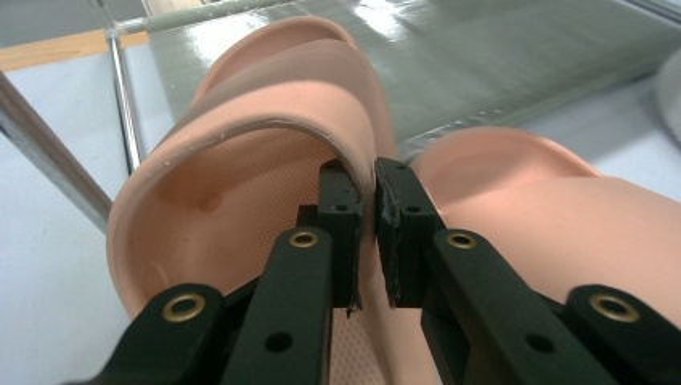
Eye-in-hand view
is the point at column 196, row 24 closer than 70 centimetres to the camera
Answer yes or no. yes
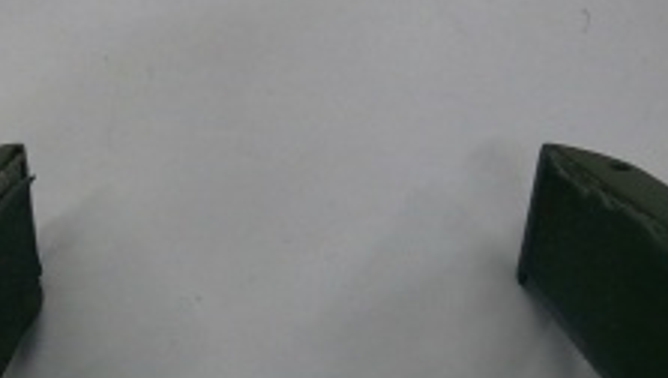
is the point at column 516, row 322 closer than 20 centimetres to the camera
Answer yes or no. yes
